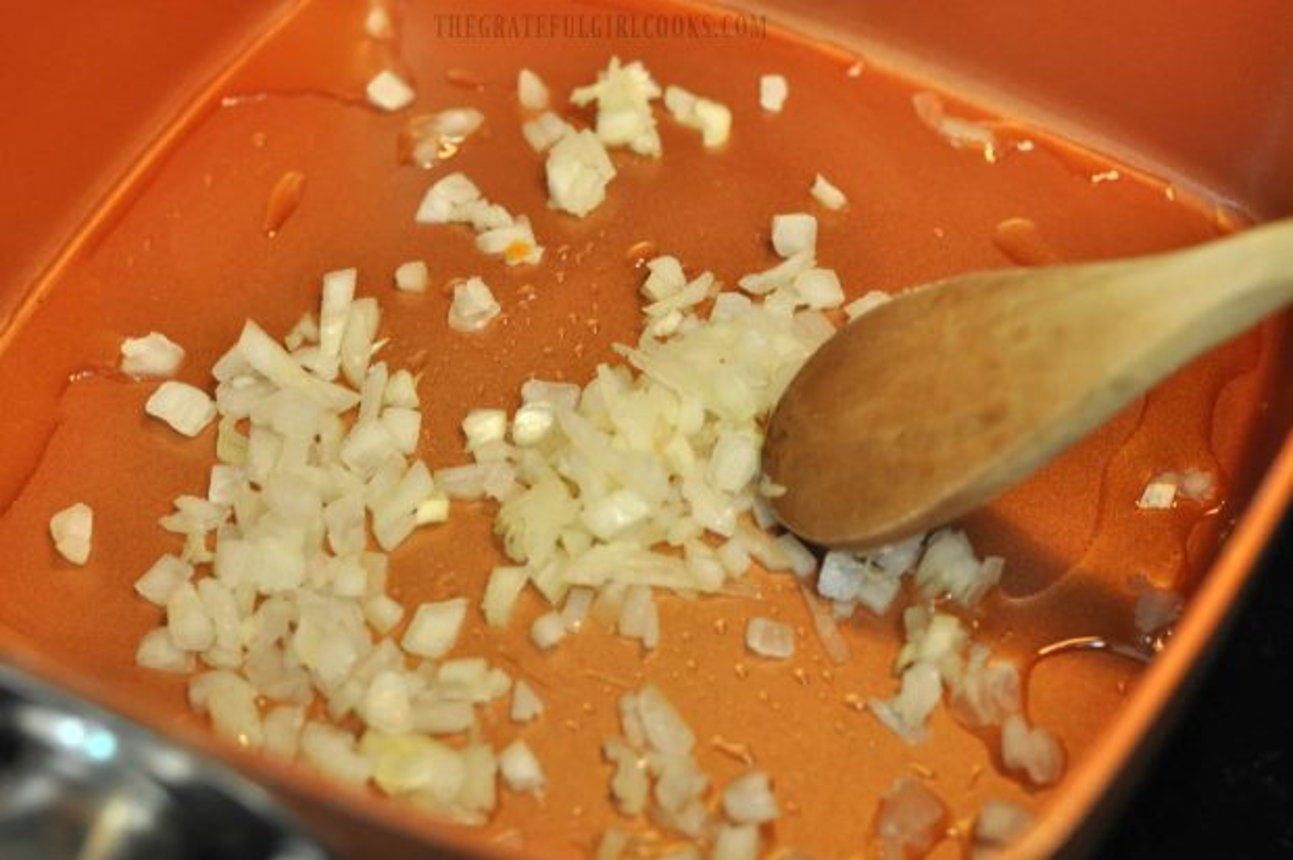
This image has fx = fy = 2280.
How big is the white onion piece at pixel <624, 107> along its longest side? Answer in a sentence.
The object referred to as the white onion piece at pixel <624, 107> is roughly 0.8 in long.
Determine the physical width of the white onion piece at pixel <624, 107>. Answer in a sentence.
From the image, the width of the white onion piece at pixel <624, 107> is estimated at 0.6 in.
How far is the white onion piece at pixel <624, 107> from where the picture was taken? Answer in a sentence.
Judging by eye, the white onion piece at pixel <624, 107> is 19.0 in from the camera.
